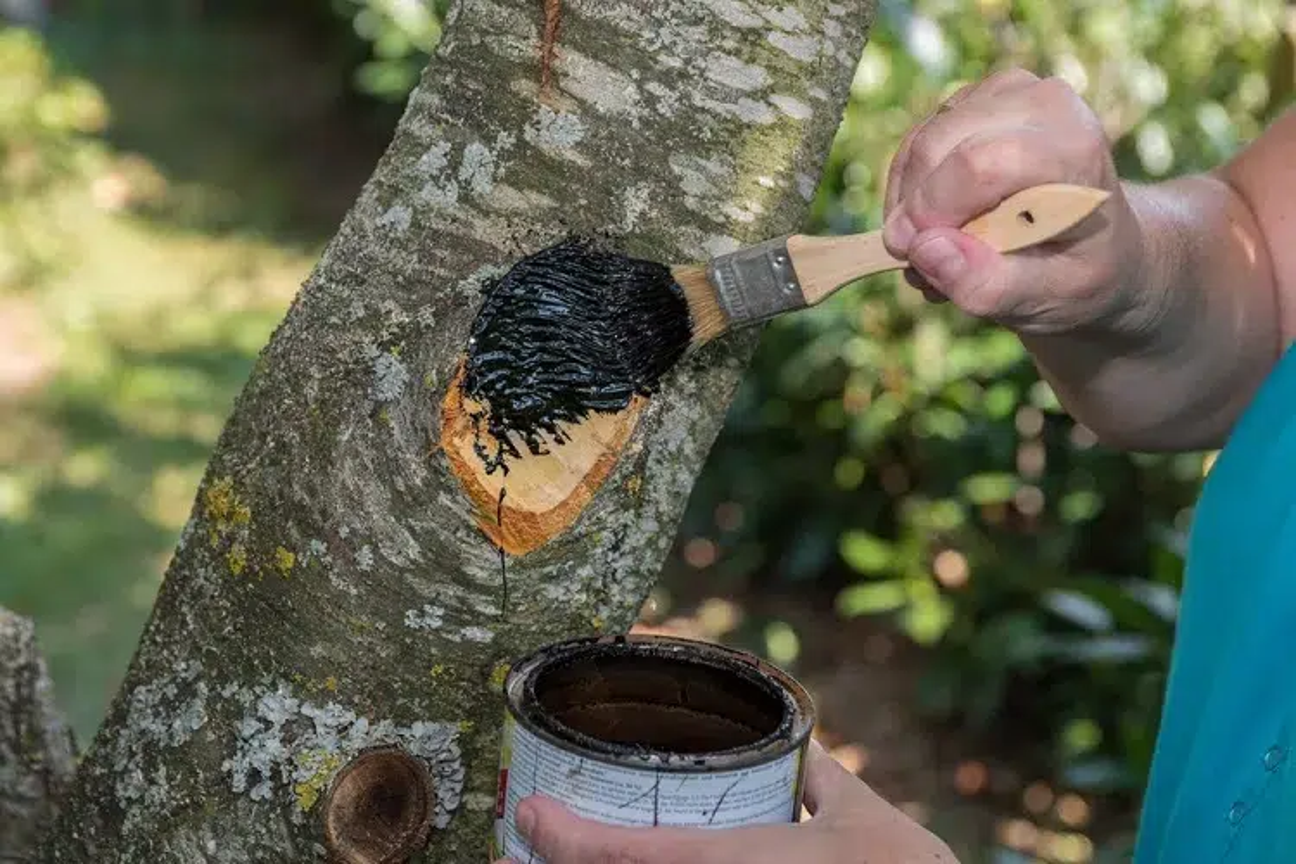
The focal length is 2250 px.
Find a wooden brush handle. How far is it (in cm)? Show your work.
Location: (989, 228)
Edge pixels: (799, 270), (1106, 197)
Apparent size = √((1106 - 799)² + (270 - 197)²) = 316 px
Actual size ≈ 11.8 cm
Distance = focal length · actual size / apparent size = 2250 · 11.8 / 316 = 84.0 cm
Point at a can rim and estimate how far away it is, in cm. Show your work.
Location: (666, 759)
Edge pixels: (503, 686), (814, 721)
Apparent size = √((814 - 503)² + (721 - 686)²) = 313 px
Actual size ≈ 10.6 cm
Distance = focal length · actual size / apparent size = 2250 · 10.6 / 313 = 76.2 cm
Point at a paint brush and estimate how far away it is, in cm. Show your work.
Location: (849, 260)
Edge pixels: (648, 329), (1108, 194)
Apparent size = √((1108 - 648)² + (329 - 194)²) = 479 px
Actual size ≈ 18.0 cm
Distance = focal length · actual size / apparent size = 2250 · 18.0 / 479 = 84.6 cm
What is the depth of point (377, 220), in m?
0.864
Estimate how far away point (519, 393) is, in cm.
83.3
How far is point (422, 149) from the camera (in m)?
0.863
